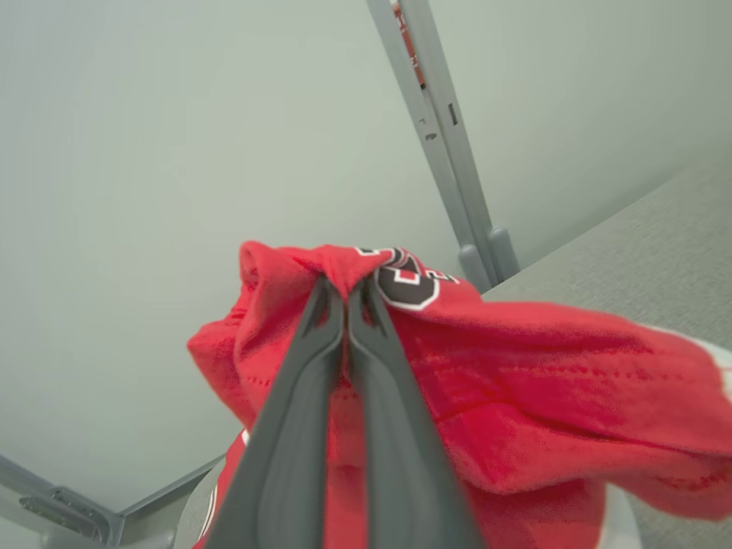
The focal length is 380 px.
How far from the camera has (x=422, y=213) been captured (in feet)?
2.148

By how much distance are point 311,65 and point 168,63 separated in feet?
0.615

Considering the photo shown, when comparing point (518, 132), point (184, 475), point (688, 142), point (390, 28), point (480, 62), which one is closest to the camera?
point (390, 28)

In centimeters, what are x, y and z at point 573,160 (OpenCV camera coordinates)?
(36.9, -20.4, 68.3)

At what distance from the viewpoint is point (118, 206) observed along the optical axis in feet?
1.679

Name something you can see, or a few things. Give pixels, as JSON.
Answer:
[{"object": "garment", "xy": [531, 405]}]

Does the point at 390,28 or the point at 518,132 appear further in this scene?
the point at 518,132

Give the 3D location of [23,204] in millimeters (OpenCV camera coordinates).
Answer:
(-489, -99, 474)

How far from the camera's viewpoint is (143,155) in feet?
1.607

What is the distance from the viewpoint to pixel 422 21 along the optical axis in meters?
0.511

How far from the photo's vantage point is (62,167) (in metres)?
0.467

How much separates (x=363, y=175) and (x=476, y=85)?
0.219 metres

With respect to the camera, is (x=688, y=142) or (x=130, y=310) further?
(x=688, y=142)

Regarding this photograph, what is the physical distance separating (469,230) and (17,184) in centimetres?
71.7

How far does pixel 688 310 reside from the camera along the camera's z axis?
344 millimetres

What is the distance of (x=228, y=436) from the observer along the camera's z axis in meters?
0.786

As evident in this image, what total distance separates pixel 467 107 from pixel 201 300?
539 millimetres

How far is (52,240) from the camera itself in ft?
1.665
